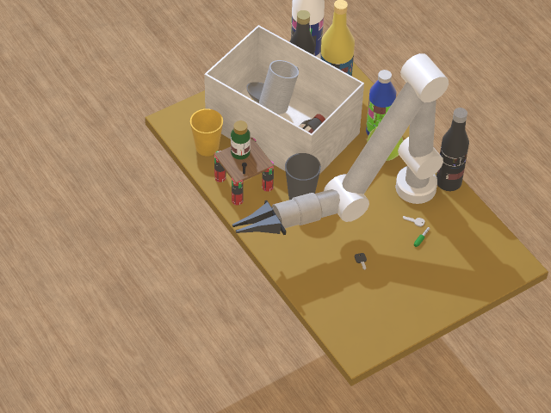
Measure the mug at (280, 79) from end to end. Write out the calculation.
True span ≈ 11.5 cm
Edge pixels: (271, 110), (286, 61)
Span in the image = √((286 − 271)² + (110 − 61)²) = 51 px
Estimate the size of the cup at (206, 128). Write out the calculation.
True span ≈ 10.6 cm
Edge pixels: (206, 108), (206, 155)
Span in the image = 155 − 108 = 47 px
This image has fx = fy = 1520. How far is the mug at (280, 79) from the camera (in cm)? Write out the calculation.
Depth = focal length × true span ÷ span in the image = 1520 × 11.5 ÷ 51 = 342.7 cm
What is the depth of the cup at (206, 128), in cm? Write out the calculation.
Depth = focal length × true span ÷ span in the image = 1520 × 10.6 ÷ 47 = 342.8 cm
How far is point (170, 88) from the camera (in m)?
4.74
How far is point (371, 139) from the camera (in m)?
3.20
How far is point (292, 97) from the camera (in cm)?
361.1
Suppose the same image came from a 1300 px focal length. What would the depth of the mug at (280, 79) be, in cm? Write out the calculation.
Depth = focal length × true span ÷ span in the image = 1300 × 11.5 ÷ 51 = 293.1 cm
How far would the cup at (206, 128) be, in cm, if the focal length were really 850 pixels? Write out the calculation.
Depth = focal length × true span ÷ span in the image = 850 × 10.6 ÷ 47 = 191.7 cm
